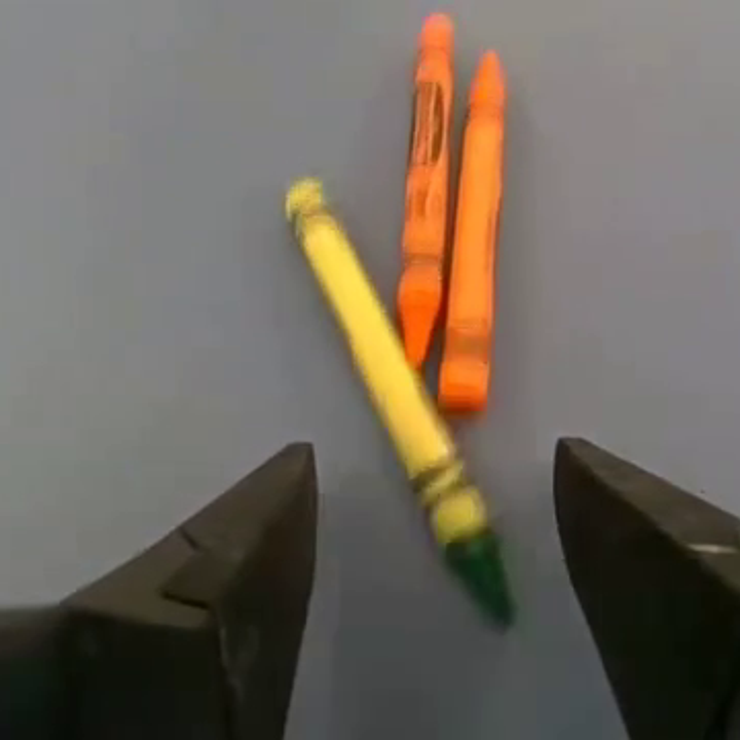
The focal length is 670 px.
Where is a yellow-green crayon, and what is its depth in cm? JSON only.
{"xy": [447, 492], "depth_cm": 11.0}
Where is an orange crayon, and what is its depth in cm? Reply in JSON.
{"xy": [469, 311], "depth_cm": 12.4}
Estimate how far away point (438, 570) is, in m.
0.11
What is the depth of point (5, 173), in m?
0.15
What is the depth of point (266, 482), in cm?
8.9
